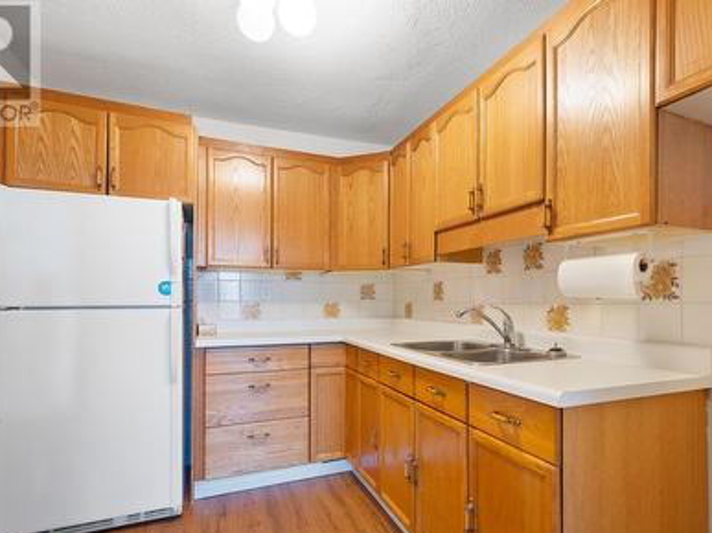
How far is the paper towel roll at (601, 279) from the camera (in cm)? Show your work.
Opposite edges: (556, 275), (645, 275)
Physical span ≈ 27.7 cm
Apparent span = 645 − 556 = 89 px
Focal length ≈ 410 px
Distance = focal length × physical span / apparent span = 410 × 27.7 / 89 = 127.6 cm
